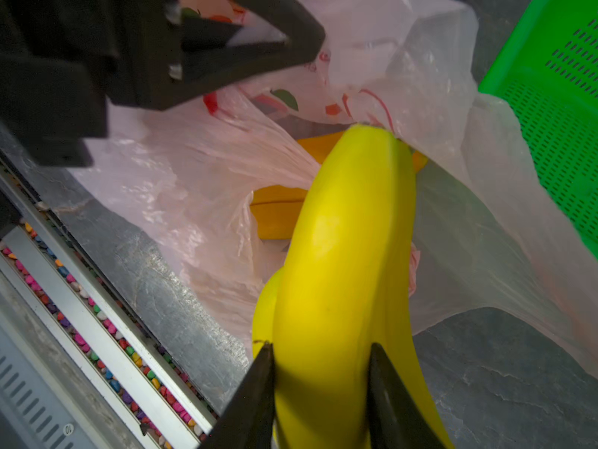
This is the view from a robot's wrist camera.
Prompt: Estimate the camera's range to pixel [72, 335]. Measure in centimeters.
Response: 30

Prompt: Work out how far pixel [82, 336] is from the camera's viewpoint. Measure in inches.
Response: 12

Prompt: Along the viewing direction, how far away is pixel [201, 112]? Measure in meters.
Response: 0.12

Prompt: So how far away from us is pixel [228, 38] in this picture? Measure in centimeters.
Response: 11

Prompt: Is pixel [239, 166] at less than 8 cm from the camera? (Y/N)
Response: N

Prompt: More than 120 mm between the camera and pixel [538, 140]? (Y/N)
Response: Y

